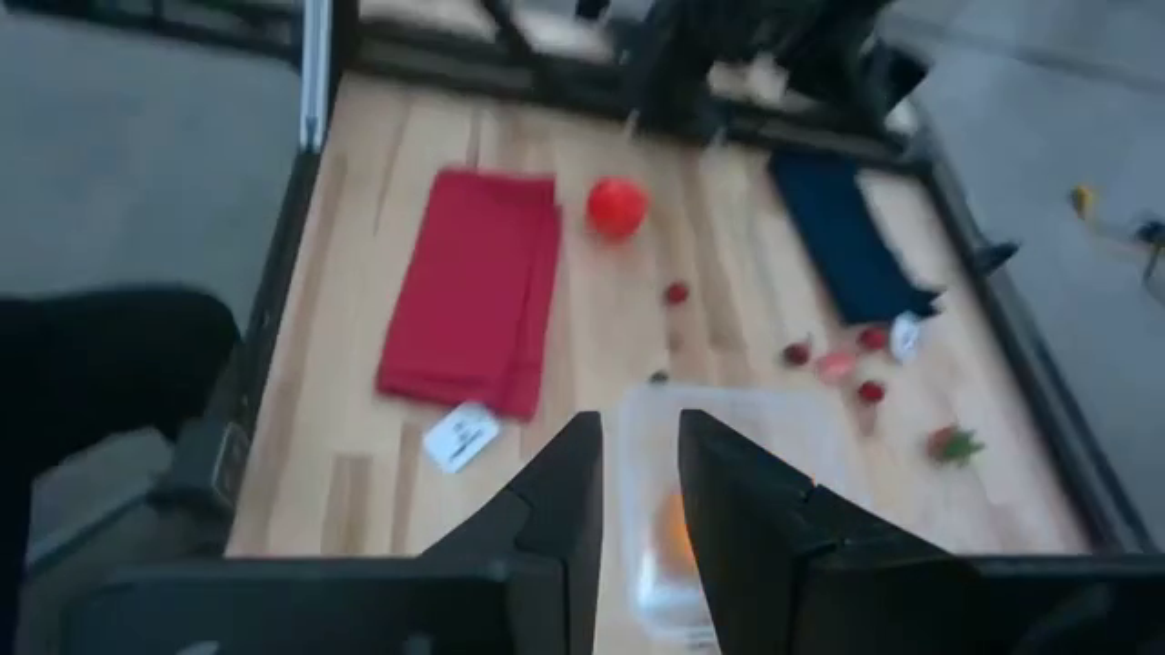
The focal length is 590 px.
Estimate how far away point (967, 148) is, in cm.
253.5
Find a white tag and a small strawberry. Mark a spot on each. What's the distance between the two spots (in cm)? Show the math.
White tag: pixel (466, 428), depth ≈ 44.3 cm
Small strawberry: pixel (952, 446), depth ≈ 53.7 cm
Offset in the image plane ≈ 42.7 cm
Depth offset = 53.7 − 44.3 = 9.4 cm
Straight-line distance = √(offset in the image plane² + depth offset²) = √(42.7² + 9.4²) = 43.7 cm
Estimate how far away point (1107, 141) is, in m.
2.937
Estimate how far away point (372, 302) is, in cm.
48.4
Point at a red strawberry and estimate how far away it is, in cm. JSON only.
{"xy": [871, 390], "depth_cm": 56.2}
